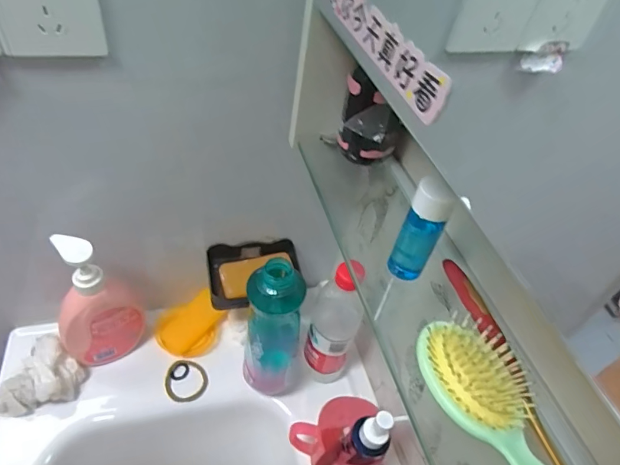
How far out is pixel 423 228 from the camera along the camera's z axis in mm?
313

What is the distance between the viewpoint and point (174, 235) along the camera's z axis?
2.303 ft

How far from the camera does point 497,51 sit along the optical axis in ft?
1.702

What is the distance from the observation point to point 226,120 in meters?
0.562

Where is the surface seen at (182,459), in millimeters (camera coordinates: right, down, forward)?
(-183, 325, 613)

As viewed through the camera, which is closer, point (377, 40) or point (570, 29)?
point (377, 40)

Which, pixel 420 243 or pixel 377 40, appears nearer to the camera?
pixel 377 40

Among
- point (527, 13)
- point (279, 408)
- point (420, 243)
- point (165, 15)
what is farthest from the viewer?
point (279, 408)

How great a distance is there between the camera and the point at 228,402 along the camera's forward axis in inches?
24.17

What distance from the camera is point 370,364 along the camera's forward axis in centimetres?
63.7

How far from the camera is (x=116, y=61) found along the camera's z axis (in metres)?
0.399

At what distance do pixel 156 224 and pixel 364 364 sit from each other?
1.244 ft

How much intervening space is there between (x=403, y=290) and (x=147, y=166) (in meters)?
0.367

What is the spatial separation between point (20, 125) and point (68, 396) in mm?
357

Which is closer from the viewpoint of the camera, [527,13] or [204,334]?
[527,13]

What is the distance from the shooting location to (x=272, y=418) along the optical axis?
62.3cm

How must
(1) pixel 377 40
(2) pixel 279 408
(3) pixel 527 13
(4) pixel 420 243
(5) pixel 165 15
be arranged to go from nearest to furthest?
1. (1) pixel 377 40
2. (4) pixel 420 243
3. (5) pixel 165 15
4. (3) pixel 527 13
5. (2) pixel 279 408

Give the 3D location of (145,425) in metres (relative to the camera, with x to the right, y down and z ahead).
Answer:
(-0.229, 0.269, 0.594)

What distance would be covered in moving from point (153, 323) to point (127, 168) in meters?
0.252

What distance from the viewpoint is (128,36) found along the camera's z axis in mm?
375

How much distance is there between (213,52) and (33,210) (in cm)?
31.7

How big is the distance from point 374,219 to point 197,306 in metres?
0.306

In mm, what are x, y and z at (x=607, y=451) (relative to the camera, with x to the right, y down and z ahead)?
(208, 154, 320)
